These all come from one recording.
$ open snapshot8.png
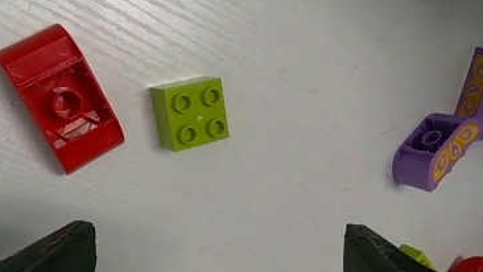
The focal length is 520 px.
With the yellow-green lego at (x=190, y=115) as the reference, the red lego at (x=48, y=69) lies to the left in the picture.
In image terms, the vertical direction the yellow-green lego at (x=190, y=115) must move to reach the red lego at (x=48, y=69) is up.
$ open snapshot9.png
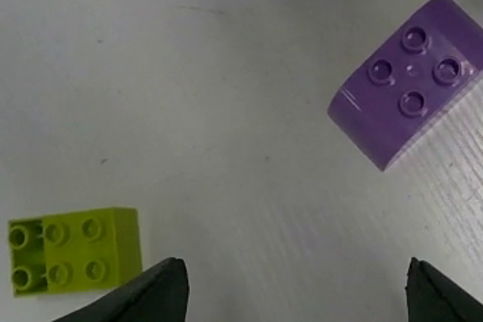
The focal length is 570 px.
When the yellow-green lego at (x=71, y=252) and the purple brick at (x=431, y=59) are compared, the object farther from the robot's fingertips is the yellow-green lego.
